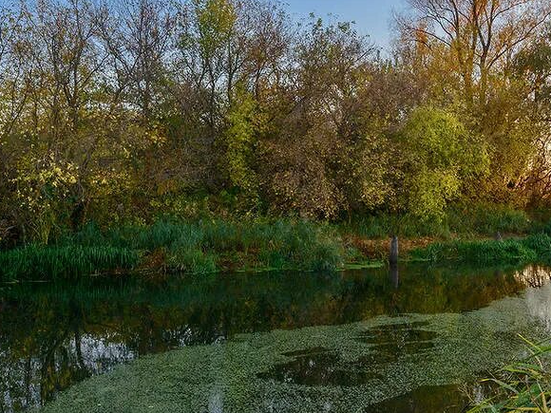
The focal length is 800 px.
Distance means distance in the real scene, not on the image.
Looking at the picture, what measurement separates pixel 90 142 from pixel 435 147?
952 centimetres

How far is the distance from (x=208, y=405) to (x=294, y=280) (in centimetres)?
876

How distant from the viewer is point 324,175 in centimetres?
1999

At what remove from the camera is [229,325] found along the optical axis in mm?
10545

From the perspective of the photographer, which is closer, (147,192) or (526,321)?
(526,321)

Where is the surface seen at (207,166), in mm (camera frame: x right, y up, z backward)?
(-1659, 1005, -20251)

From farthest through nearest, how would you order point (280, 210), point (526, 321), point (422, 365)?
point (280, 210) → point (526, 321) → point (422, 365)

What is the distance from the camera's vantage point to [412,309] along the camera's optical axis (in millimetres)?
11583

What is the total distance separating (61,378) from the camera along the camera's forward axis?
791cm

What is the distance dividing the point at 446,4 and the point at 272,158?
1178 centimetres

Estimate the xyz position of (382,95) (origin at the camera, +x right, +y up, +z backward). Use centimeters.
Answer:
(291, 302, -2139)

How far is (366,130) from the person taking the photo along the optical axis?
2100 cm

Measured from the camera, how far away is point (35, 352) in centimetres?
915

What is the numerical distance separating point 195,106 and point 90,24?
3384mm

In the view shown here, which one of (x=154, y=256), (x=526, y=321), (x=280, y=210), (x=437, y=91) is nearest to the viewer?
(x=526, y=321)

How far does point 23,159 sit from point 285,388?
1079 cm

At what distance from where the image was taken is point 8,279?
610 inches

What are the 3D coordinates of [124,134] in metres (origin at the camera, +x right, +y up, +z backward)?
(-3.28, 1.60, -18.08)

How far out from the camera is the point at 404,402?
21.3 feet

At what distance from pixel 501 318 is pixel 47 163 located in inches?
398

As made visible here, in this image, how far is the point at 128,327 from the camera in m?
10.6

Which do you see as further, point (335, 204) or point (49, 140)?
point (335, 204)

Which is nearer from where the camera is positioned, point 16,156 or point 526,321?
point 526,321
